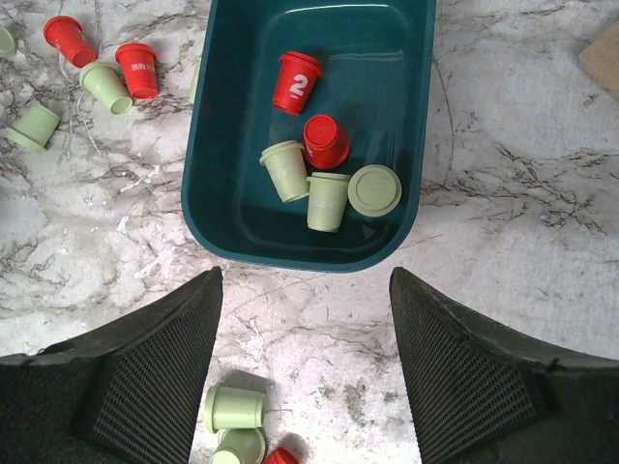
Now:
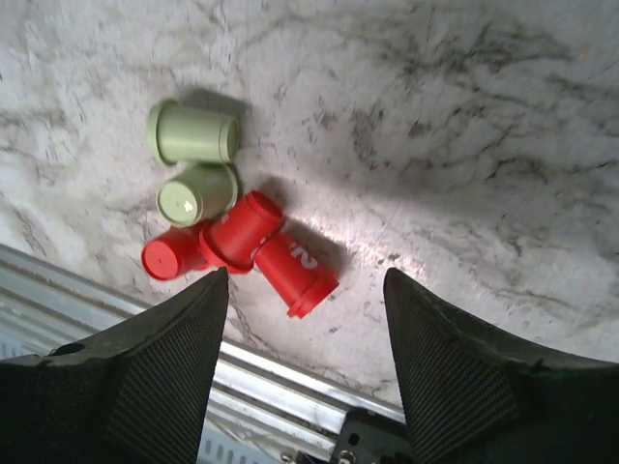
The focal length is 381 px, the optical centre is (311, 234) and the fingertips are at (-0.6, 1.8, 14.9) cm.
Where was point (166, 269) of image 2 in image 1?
out of view
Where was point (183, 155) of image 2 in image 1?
[228, 425]
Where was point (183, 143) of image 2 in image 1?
[230, 417]
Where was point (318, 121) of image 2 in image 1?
[322, 392]
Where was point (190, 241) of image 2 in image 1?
out of view
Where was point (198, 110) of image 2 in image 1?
[241, 391]
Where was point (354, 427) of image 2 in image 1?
out of view
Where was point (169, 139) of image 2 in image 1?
[221, 415]
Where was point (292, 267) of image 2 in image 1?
out of view
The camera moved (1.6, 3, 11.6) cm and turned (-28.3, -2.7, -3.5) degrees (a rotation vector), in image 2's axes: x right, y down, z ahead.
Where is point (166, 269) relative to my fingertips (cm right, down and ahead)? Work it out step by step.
In image 1: out of view, so can't triangulate
Depth ~ 20.9 cm
Right of the camera = (x - centre x) * depth / focal length = (166 - 311) * 20.9 / 381 = -8.0 cm
Down from the camera = (y - centre y) * depth / focal length = (269 - 234) * 20.9 / 381 = 1.9 cm
Offset = (right, down, depth) - fingertips = (-8.0, 1.9, 20.9) - (-0.6, 1.8, 14.9) = (-7.4, 0.1, 6.0) cm
Between the fingers? no
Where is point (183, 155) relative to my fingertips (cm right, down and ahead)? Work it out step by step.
In image 1: (228, 425)
Lens distortion: small
Corrected for the turn = (228, 425) rotated by (28.3, 2.7, 3.5) degrees = (250, 218)
Parallax in x = 250 - 183 = 67 px
Pixels from centre = 250 - 311 = -61 px
Depth = (focal length * move right - pixels from centre * move ahead) / parallax = (381 * 1.6 - (-61) * 11.6) / 67 = (609.6 - (-707.6)) / 67 = 1317.2 / 67 = 19.7 cm
Right of the camera = (x - centre x) * depth / focal length = (183 - 311) * 19.7 / 381 = -6.6 cm
Down from the camera = (y - centre y) * depth / focal length = (155 - 234) * 19.7 / 381 = -4.1 cm
Offset = (right, down, depth) - fingertips = (-6.6, -4.1, 19.7) - (-0.6, 1.8, 14.9) = (-6.0, -5.9, 4.8) cm
Between the fingers? no
